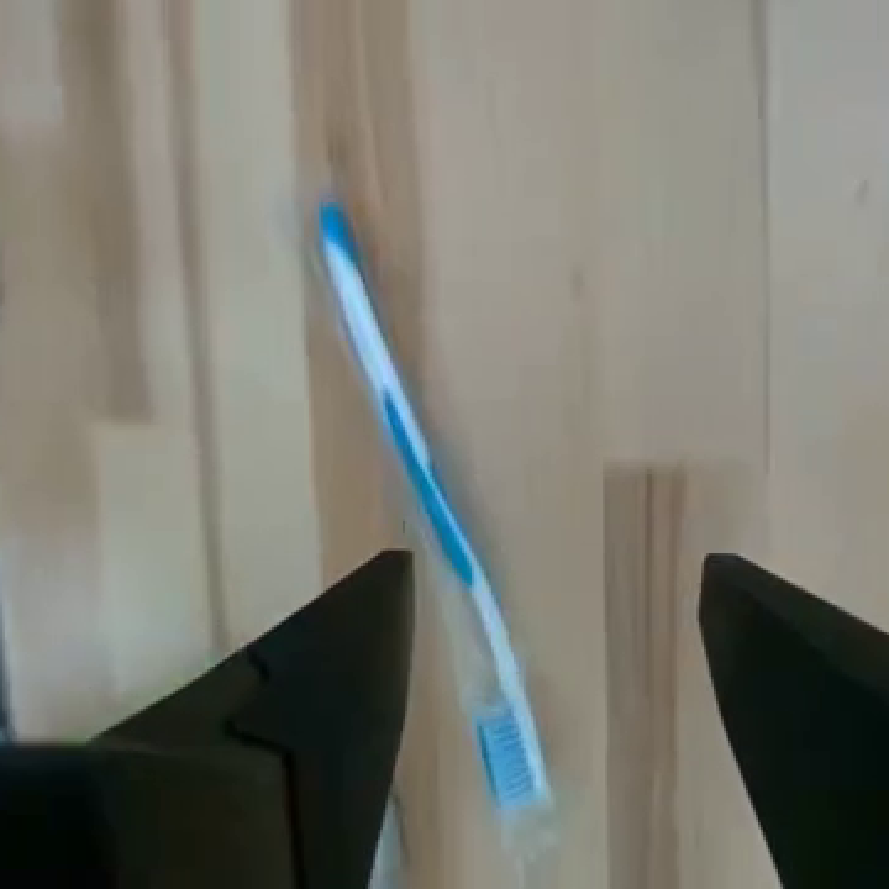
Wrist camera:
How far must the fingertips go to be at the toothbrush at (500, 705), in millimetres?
143
